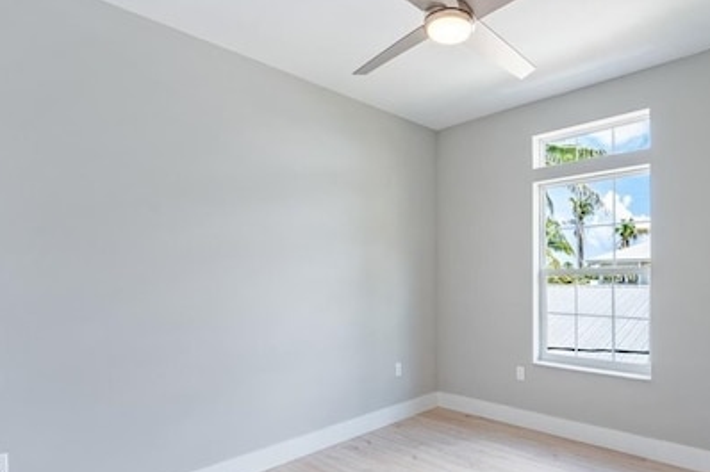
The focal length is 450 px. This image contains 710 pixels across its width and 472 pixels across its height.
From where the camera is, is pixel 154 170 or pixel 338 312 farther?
pixel 338 312

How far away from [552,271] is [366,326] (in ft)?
5.12

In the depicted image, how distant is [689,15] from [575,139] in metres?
1.17

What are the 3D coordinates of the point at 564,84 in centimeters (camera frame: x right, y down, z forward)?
(154, -108, 319)

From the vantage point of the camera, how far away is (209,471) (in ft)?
8.80

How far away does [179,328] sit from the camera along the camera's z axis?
2.69 meters

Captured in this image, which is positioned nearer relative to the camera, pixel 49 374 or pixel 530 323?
pixel 49 374

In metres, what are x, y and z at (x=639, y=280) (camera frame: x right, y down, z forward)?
(1.99, 0.31, 2.87)

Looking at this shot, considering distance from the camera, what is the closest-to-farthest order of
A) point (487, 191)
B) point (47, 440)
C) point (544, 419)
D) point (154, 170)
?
point (47, 440) < point (154, 170) < point (544, 419) < point (487, 191)

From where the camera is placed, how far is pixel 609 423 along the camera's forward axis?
283 centimetres

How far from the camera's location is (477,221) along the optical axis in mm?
3905

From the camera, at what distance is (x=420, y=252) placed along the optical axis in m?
4.10

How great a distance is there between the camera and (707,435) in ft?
7.76

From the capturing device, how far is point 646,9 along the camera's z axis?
2.29 metres

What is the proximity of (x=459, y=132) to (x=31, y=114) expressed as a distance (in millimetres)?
3024

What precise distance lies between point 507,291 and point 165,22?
2.93 meters

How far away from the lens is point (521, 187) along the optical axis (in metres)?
3.59

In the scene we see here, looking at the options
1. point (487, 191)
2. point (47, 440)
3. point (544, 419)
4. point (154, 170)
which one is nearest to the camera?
point (47, 440)

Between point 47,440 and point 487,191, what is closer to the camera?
point 47,440

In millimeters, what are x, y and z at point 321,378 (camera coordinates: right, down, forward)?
(-215, 1054, 3273)

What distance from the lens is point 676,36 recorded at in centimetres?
249

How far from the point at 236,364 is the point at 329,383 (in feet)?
2.47

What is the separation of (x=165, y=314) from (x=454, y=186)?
8.61 ft
